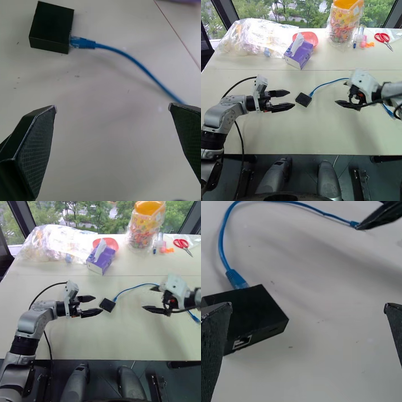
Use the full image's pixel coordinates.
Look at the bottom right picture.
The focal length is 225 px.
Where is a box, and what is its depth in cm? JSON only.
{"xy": [249, 316], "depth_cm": 16.1}
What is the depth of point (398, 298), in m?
0.279
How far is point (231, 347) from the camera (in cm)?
14.8
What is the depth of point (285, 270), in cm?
24.3
